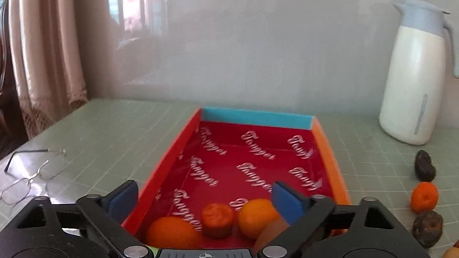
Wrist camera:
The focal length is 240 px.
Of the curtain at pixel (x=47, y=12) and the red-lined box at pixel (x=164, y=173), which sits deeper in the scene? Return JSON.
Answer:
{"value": "curtain"}
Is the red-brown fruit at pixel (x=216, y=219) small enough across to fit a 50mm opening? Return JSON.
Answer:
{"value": true}
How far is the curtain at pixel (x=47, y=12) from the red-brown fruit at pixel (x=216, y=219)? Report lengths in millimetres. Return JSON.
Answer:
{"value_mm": 645}
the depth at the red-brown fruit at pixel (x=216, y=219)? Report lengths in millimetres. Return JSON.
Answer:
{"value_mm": 199}
